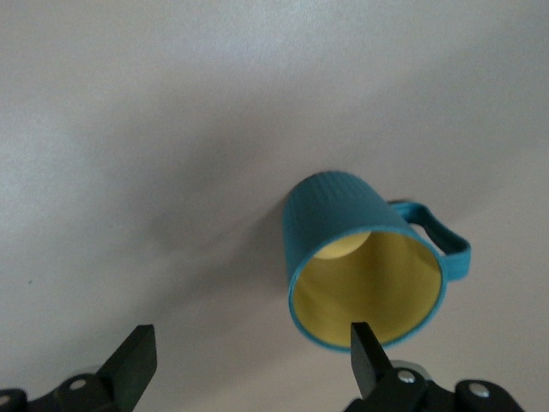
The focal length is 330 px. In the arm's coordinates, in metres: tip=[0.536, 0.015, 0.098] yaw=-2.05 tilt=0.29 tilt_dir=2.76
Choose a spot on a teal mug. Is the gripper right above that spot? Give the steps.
Teal mug: pixel (361, 266)
Going straight down, the gripper lands at: (257, 230)
Offset right in the image ≈ 0.078 m
Offset up in the image ≈ -0.022 m
Image right, in the arm's axes = (cos(yaw), sin(yaw)) = (cos(-2.05), sin(-2.05)) = (-0.461, -0.887)
Image up, in the arm's axes = (-sin(yaw), cos(yaw)) = (0.887, -0.461)
Move = offset right · image right + offset up · image up = 0.078 · (-0.461, -0.887) + (-0.022) · (0.887, -0.461) = (-0.055, -0.059) m
Goal = tip + move = (0.536, 0.015) + (-0.055, -0.059) = (0.481, -0.044) m
Distance to move = √((-0.055)² + (-0.059)²) = 0.081 m
Lined up (within 0.02 m)? 0.081 ≥ 0.02, so no
